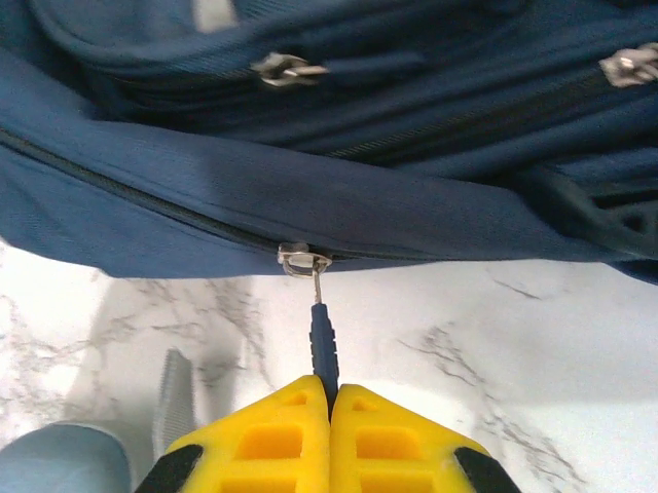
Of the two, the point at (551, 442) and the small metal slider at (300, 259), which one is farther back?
The point at (551, 442) is more distant.
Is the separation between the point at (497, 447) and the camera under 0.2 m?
Yep
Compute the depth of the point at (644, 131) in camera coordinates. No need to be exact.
The camera is 11 cm from the point at (644, 131).
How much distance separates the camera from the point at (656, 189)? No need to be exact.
10 cm, roughly.
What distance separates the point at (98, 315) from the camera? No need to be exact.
Roughly 21 cm.
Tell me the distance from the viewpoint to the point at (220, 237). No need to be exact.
10 cm, roughly.
